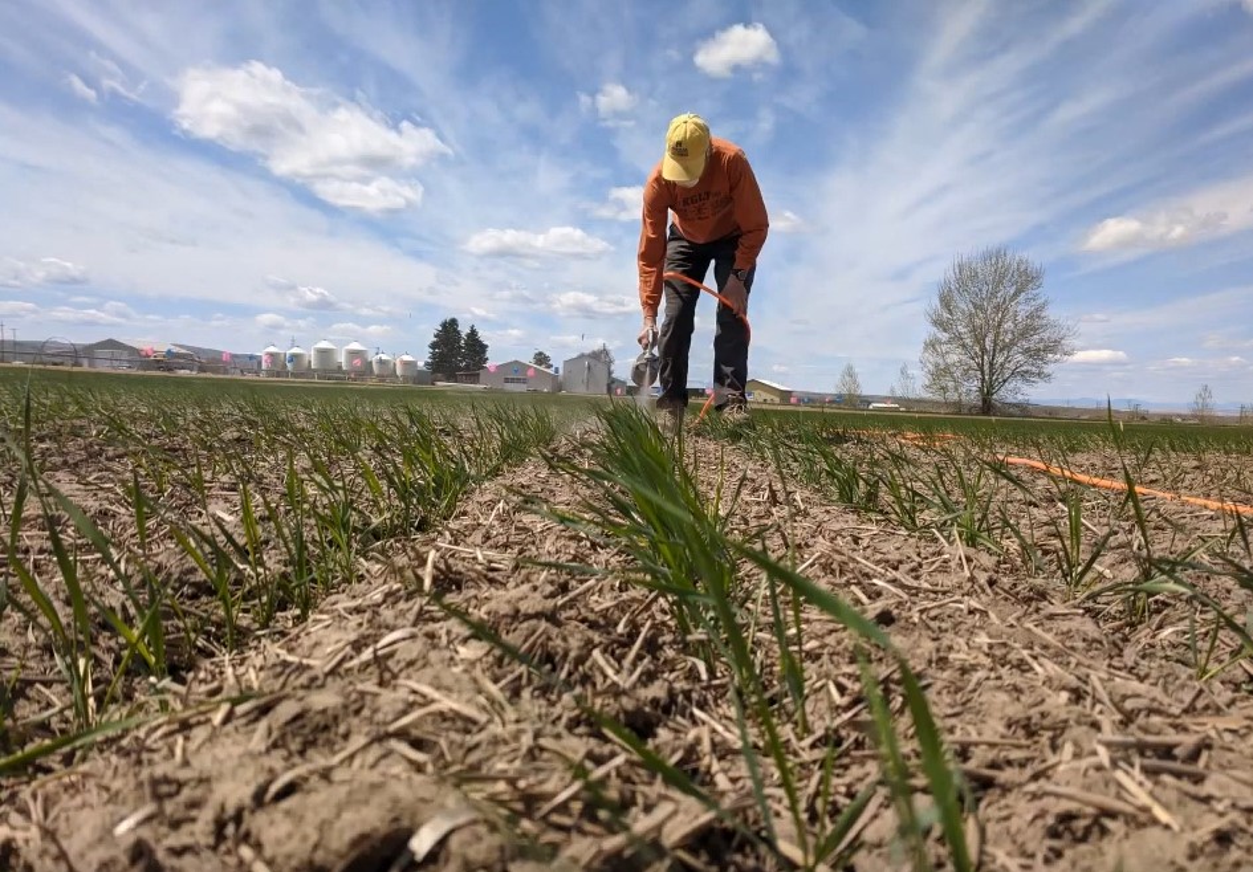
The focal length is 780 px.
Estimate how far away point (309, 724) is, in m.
1.090
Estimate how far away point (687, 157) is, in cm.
345.2
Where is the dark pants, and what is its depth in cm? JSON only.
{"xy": [686, 322], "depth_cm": 388.4}
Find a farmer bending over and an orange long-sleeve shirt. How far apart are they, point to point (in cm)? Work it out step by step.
Farmer bending over: pixel (690, 252), depth ~ 400.6 cm
Orange long-sleeve shirt: pixel (702, 215), depth ~ 380.0 cm
Offset in the image plane ~ 13.9 cm
Depth offset = 400.6 - 380.0 = 20.6 cm
Straight-line distance = sqrt(offset in the image plane**2 + depth offset**2) = sqrt(13.9**2 + 20.6**2) = 24.9 cm
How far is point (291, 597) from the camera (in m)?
1.405
